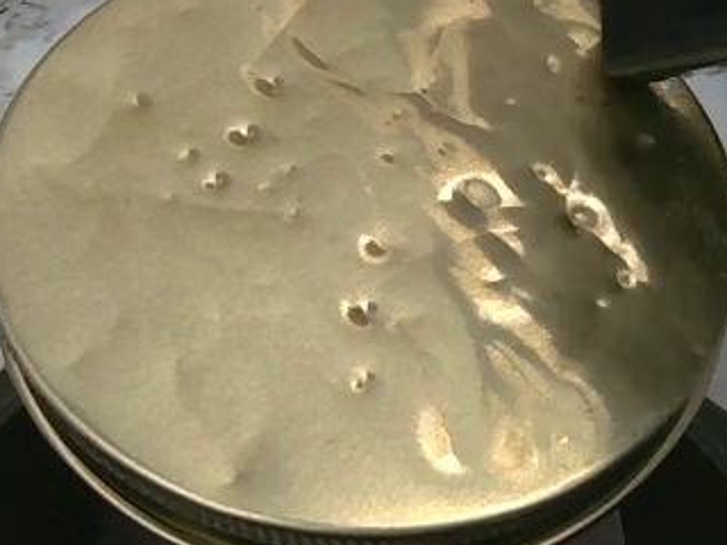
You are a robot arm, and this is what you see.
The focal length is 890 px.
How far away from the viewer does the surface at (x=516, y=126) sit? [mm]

Somewhere near 101 mm.

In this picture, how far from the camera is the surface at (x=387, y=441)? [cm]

Looks like 8.0 cm.

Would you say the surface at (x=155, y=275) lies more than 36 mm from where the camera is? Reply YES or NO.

YES

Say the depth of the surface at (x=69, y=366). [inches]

I'd say 3.3 in.

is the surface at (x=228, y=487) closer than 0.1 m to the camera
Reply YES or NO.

YES

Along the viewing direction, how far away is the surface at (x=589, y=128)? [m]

Roughly 0.101 m.

